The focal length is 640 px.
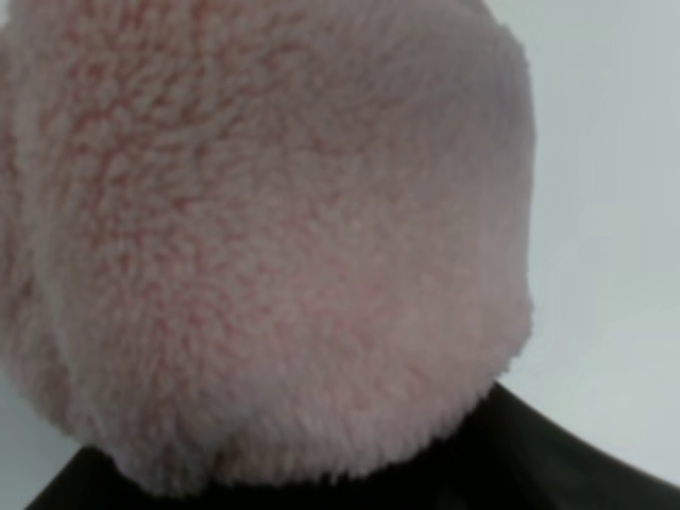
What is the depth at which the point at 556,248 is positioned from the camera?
9.69 inches

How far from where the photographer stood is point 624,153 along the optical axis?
0.815ft

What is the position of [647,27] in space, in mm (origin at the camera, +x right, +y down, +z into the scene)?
(122, -91, 254)

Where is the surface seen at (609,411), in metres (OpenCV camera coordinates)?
(0.100, 0.056, 0.239)

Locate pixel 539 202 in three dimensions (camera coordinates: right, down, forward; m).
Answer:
(0.078, -0.022, 0.249)

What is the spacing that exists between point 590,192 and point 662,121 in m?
0.039

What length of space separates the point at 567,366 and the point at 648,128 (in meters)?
0.097

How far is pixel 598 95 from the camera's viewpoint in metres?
0.251

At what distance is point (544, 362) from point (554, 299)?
2.4cm

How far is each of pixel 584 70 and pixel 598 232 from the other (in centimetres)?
6.4

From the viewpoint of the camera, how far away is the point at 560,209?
0.812 ft

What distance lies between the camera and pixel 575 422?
9.51 inches

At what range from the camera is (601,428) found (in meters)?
0.239

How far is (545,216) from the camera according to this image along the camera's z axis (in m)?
0.248

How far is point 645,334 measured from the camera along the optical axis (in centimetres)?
24.0

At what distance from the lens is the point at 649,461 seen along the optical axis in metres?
0.240

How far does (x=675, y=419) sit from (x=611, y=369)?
0.094 ft
